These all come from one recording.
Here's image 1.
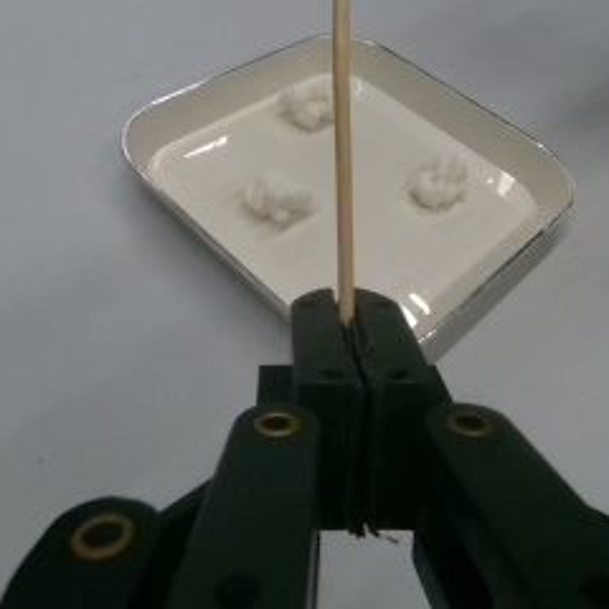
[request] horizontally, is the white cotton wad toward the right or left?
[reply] Right.
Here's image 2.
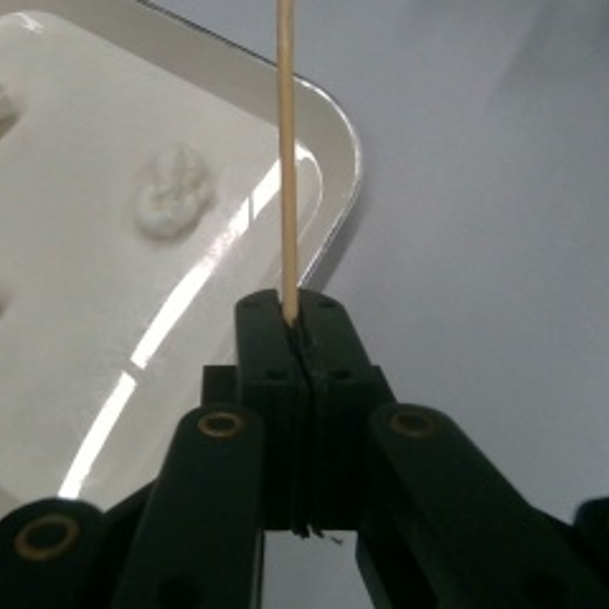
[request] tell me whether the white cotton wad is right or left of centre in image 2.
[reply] Left.
